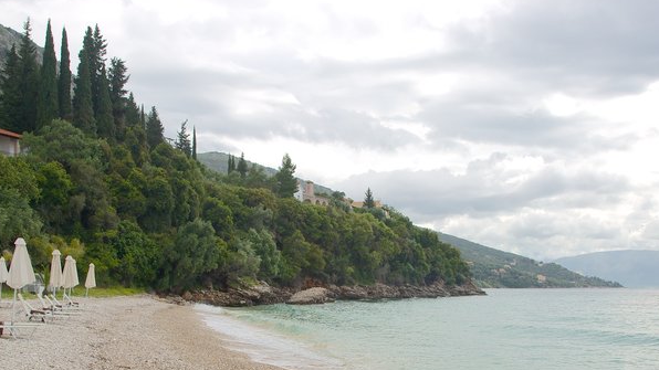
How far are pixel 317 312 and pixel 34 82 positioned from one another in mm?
38019

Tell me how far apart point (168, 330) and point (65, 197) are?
108 feet

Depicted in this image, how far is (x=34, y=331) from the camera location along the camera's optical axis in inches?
758

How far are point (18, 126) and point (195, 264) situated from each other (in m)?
24.1

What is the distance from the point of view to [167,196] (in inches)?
2521

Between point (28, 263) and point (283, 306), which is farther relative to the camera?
point (283, 306)

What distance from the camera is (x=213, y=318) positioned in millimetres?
41007

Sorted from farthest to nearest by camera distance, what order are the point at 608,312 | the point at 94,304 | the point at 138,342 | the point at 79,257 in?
the point at 608,312
the point at 79,257
the point at 94,304
the point at 138,342

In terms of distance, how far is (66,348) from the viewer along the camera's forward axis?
16.0m

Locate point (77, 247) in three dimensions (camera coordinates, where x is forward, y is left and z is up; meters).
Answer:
(48.67, 19.15, -4.80)

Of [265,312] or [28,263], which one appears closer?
[28,263]

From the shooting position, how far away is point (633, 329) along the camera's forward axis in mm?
40880

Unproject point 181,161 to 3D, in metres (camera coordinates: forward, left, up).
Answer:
(72.40, 16.53, 2.54)

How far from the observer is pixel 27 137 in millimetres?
58586

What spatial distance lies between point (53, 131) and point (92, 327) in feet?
134

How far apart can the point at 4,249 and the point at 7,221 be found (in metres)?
1.83

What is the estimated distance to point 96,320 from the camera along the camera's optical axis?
2607cm

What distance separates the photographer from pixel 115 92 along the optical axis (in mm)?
77657

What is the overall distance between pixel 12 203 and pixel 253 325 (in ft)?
67.9

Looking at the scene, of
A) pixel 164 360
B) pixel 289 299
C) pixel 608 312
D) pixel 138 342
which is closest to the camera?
pixel 164 360

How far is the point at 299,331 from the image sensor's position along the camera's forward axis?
3388 cm

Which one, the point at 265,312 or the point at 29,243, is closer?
the point at 29,243

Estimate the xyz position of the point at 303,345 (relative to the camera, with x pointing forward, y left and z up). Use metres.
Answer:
(26.40, 1.08, -6.56)
